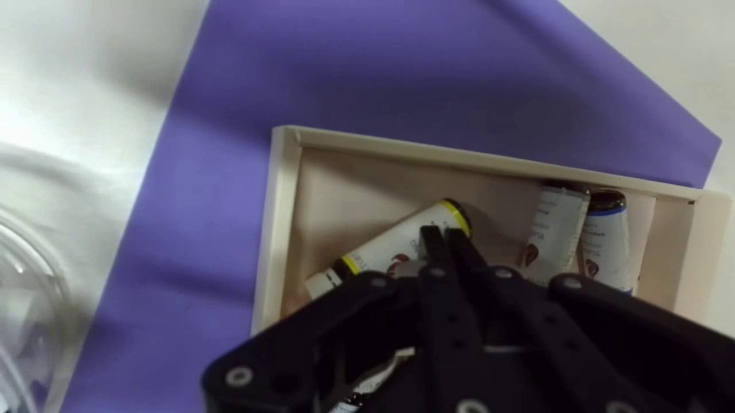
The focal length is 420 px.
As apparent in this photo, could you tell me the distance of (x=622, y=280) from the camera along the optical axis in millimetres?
247

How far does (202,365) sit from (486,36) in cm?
20.0

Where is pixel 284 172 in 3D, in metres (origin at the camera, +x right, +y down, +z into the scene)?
(-0.034, -0.015, 0.169)

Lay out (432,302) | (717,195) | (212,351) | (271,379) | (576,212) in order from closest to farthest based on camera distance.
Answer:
(271,379) < (432,302) < (212,351) < (576,212) < (717,195)

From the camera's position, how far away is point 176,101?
0.518 feet

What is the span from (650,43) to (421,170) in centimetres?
17.5

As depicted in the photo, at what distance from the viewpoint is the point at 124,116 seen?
5.98 inches

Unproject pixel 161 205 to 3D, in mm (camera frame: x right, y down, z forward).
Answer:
(-79, -1, 161)

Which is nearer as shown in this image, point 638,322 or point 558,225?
point 638,322

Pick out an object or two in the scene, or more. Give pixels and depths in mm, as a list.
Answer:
- yellow-banded bottle (397,244): 182 mm
- blue-banded bottle (606,244): 242 mm
- pale bottle (557,226): 224 mm

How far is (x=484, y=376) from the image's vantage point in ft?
0.254

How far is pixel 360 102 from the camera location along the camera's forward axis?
0.187 m

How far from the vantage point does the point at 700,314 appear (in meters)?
0.276

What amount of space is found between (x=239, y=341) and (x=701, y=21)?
0.337 metres

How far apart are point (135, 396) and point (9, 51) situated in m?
0.130

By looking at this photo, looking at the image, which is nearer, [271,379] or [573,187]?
[271,379]

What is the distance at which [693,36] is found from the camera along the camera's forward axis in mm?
271

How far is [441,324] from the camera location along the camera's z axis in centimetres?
9.5
